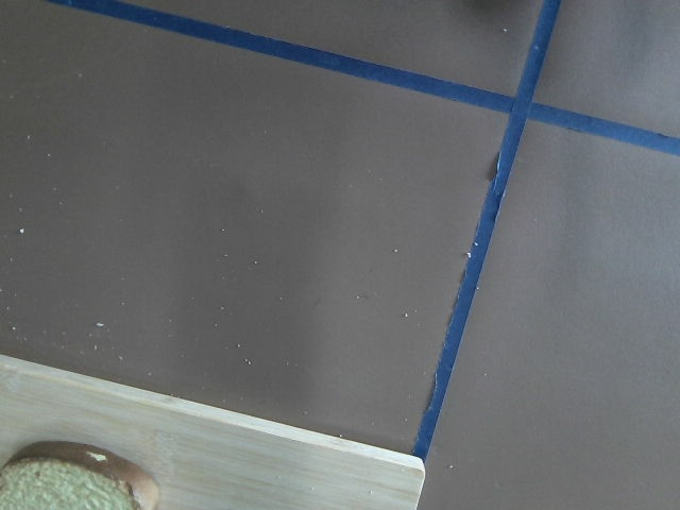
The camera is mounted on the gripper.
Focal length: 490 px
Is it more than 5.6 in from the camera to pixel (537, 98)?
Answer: yes
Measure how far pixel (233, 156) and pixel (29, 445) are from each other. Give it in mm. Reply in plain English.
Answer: Measured in 3D, the distance from pixel (233, 156) to pixel (29, 445) is 236 mm.
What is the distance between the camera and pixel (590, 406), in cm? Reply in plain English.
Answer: The estimated depth of pixel (590, 406) from the camera is 32.5 cm.
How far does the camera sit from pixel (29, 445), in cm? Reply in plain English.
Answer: In camera coordinates, pixel (29, 445) has a depth of 32.7 cm.
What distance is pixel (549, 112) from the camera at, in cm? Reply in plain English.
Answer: Pixel (549, 112) lies at roughly 30.2 cm from the camera.
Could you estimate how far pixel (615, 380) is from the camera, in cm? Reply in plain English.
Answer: From the lens, pixel (615, 380) is about 32.2 cm away.
